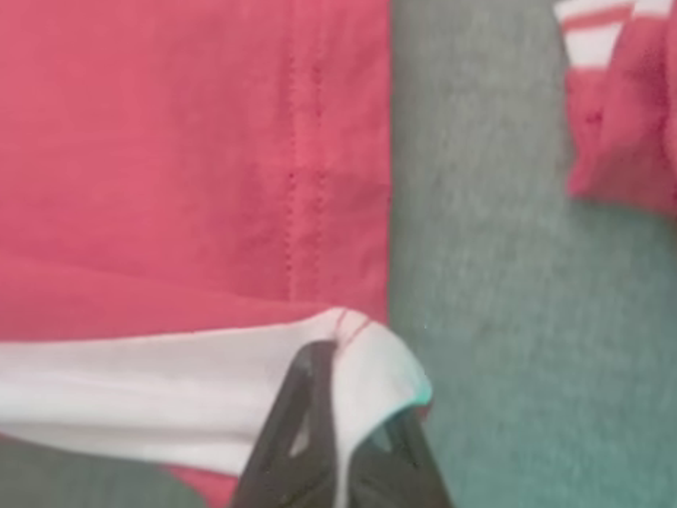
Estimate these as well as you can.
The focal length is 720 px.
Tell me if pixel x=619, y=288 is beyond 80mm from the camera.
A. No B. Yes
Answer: B
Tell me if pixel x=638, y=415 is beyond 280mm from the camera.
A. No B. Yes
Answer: A
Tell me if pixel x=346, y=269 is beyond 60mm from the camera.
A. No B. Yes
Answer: B
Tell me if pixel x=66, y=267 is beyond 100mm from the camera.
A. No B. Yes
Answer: B
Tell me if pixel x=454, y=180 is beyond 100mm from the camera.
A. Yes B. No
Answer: A
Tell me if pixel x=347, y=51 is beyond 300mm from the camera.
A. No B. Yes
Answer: A
